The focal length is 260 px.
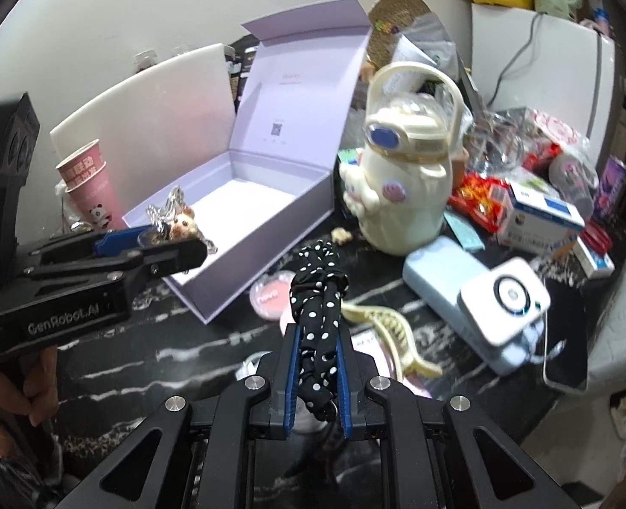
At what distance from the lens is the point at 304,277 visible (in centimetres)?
13.5

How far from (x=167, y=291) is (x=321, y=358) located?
0.256m

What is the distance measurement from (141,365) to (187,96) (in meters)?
0.390

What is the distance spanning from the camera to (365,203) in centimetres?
22.0

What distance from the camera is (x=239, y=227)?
1.149 feet

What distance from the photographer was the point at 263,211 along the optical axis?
1.215ft

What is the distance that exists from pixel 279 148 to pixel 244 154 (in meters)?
0.082

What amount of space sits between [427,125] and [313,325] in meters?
0.186

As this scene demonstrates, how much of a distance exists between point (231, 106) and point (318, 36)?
0.189 meters

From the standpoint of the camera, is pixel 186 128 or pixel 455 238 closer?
pixel 455 238

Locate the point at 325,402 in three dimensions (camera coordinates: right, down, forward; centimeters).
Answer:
(0.5, 5.7, 9.1)

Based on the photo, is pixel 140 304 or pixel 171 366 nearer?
pixel 171 366

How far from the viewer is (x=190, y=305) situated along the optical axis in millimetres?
252

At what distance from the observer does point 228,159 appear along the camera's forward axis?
435 millimetres

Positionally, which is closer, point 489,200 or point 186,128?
point 489,200

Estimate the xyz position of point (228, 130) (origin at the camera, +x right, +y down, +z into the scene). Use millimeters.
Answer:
(-150, -219, 411)

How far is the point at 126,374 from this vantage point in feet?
0.664

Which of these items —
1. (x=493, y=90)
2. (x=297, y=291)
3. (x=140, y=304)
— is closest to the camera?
(x=297, y=291)

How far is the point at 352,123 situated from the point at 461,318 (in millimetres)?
258

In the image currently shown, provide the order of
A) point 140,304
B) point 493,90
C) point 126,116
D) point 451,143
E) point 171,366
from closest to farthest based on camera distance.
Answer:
1. point 451,143
2. point 171,366
3. point 140,304
4. point 126,116
5. point 493,90

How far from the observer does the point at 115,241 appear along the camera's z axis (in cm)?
14.2

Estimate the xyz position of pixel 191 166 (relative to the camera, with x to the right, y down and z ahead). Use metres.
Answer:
(-0.214, -0.156, 0.412)

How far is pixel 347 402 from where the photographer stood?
0.069 m
